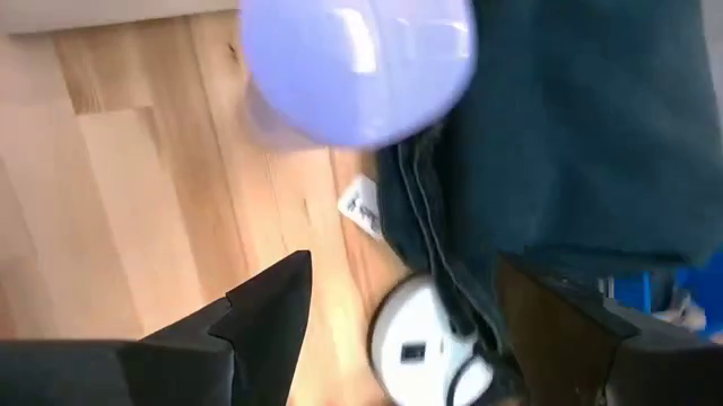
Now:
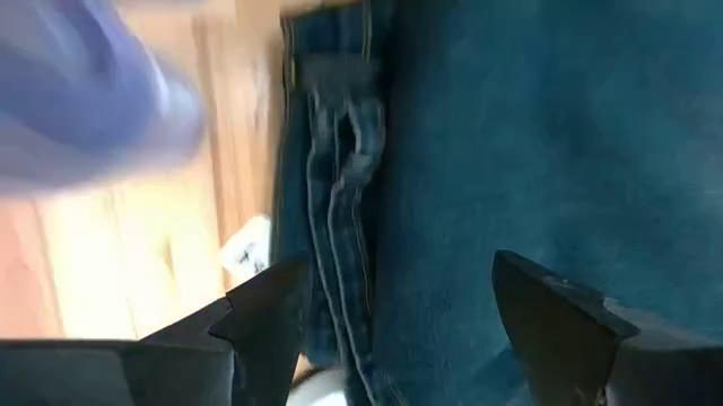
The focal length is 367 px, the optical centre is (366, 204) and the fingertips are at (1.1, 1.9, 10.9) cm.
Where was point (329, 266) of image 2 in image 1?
[418, 198]
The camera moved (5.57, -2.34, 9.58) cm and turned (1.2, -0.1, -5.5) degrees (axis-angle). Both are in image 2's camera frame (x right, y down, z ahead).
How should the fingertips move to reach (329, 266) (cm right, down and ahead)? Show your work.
Match in image 1: (418, 198)
Lens distortion: small
With the camera's turn undone = (418, 198) rotated by (-1.2, 0.1, 5.5) degrees = (419, 211)
Disparity in x = 419 − 329 = 90 px
Pixels from centre = 419 − 366 = 53 px
Depth = (focal length × move right − pixels from centre × move ahead) ÷ disparity = (367 × 5.57 − 53 × 9.58) ÷ 90 = (2044.19 − 507.74) ÷ 90 = 1536.45 ÷ 90 = 17.1 cm
Right of the camera = (x − centre x) × depth ÷ focal length = (329 − 366) × 17.1 ÷ 367 = -1.7 cm
Down from the camera = (y − centre y) × depth ÷ focal length = (266 − 204) × 17.1 ÷ 367 = 2.9 cm
Offset = (right, down, depth) − fingertips = (-1.7, 2.9, 17.1) − (1.1, 1.9, 10.9) = (-2.8, 1.0, 6.2) cm
Between the fingers? no
